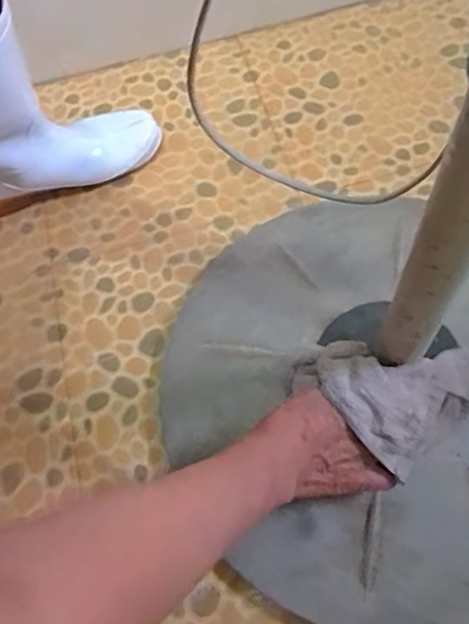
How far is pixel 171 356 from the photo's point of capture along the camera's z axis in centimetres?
57.2

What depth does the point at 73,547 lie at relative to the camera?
0.265 metres

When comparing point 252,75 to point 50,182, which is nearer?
point 50,182

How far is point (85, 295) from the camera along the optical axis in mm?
651

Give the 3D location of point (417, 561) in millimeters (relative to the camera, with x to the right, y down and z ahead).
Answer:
(148, 201, 469)

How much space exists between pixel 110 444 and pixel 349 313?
0.264 meters

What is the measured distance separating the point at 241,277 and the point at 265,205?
0.126 m

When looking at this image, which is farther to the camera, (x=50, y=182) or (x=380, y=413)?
(x=50, y=182)

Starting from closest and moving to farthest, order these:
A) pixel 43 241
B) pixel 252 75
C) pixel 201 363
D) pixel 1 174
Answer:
1. pixel 201 363
2. pixel 1 174
3. pixel 43 241
4. pixel 252 75

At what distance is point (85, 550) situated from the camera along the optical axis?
0.874ft

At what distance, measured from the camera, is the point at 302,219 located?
63.5 cm

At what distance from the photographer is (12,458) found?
1.886ft

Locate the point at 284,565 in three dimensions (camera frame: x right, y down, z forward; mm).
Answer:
(41, 207, 480)

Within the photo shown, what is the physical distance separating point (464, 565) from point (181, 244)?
0.426m

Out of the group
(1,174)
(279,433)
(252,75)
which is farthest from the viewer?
(252,75)

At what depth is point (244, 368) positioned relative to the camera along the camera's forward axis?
1.802 feet

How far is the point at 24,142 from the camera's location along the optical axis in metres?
0.597

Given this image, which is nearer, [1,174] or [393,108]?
[1,174]

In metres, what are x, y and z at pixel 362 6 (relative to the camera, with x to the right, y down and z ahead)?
(0.185, -0.443, 0.813)

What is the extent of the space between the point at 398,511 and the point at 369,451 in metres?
0.082

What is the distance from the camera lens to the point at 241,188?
0.691 metres

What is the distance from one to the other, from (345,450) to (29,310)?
0.391m

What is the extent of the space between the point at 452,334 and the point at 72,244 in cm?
43.3
